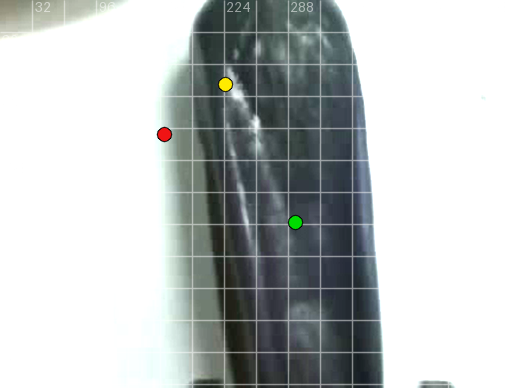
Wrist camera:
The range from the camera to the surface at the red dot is 9.8 inches.
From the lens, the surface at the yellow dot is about 8.7 inches away.
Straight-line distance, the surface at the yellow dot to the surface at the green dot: 1.5 inches.
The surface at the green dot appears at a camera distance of 8.4 inches.
